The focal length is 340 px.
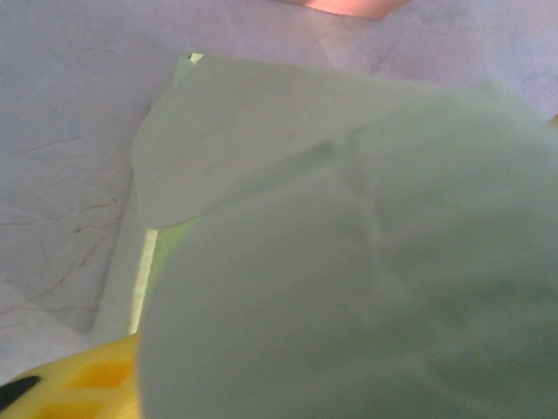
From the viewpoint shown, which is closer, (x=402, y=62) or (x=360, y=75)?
(x=360, y=75)

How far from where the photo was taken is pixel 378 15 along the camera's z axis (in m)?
0.224

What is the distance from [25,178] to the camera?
11.5 cm

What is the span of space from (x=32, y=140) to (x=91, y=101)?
0.025 metres

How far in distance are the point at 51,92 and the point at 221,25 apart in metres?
0.082

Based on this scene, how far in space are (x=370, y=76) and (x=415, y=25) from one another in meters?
0.077

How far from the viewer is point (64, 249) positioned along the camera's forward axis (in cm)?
12.0

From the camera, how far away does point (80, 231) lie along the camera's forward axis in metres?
0.123

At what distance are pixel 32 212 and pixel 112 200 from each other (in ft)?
0.085

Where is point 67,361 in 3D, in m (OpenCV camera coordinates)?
(-0.042, 0.030, 0.068)

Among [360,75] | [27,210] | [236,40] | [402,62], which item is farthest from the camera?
[402,62]

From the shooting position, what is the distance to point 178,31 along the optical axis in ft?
0.492

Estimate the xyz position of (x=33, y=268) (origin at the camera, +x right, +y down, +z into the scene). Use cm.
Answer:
(-8.1, 2.0, 11.5)

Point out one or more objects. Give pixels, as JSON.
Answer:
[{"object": "paper box", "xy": [349, 262]}]

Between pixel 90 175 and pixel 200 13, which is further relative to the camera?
pixel 200 13

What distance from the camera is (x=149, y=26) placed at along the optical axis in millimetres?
143

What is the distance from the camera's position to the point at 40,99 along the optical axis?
11.9cm

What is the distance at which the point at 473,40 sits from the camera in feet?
1.023
